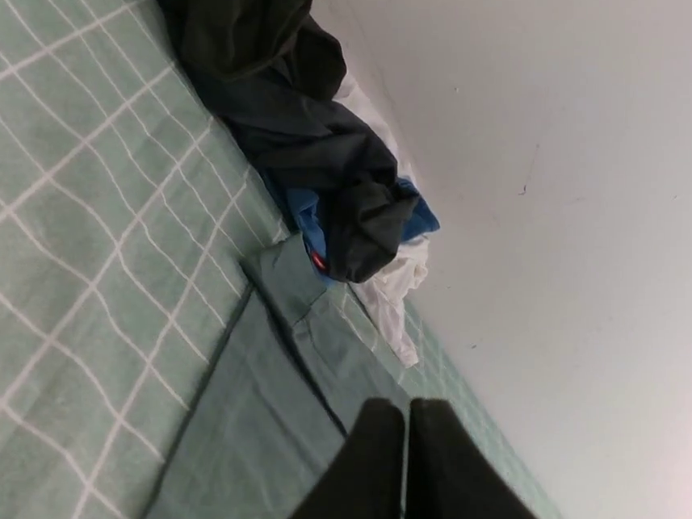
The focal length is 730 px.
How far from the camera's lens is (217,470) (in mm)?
366

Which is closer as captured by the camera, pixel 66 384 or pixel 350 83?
pixel 66 384

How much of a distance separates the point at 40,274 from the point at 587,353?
2.234ft

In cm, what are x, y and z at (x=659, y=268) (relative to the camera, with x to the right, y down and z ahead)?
(34.3, 1.0, 77.8)

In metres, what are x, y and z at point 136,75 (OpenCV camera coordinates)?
(-0.138, -0.122, 0.497)

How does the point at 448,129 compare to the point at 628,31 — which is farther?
the point at 448,129

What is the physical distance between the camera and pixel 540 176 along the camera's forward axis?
0.758 meters

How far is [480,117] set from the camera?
0.740 meters

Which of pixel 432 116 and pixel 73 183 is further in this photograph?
pixel 432 116

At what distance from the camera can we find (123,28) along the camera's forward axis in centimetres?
51.3

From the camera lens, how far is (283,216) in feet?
2.019

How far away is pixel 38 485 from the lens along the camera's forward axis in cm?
27.1

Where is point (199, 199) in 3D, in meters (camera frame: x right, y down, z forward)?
(-0.097, -0.040, 0.493)

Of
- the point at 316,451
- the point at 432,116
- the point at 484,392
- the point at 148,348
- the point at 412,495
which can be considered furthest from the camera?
the point at 484,392

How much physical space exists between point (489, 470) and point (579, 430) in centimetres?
89.6

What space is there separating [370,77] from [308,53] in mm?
133

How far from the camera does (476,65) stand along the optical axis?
2.348 feet

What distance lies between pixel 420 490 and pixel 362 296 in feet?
1.937

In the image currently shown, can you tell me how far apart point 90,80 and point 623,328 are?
2.079ft

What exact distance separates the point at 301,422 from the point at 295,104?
25.7cm

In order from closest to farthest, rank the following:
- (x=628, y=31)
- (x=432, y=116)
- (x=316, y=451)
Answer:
(x=316, y=451)
(x=628, y=31)
(x=432, y=116)

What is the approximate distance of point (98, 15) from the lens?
19.17 inches

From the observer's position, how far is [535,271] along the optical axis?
2.660ft
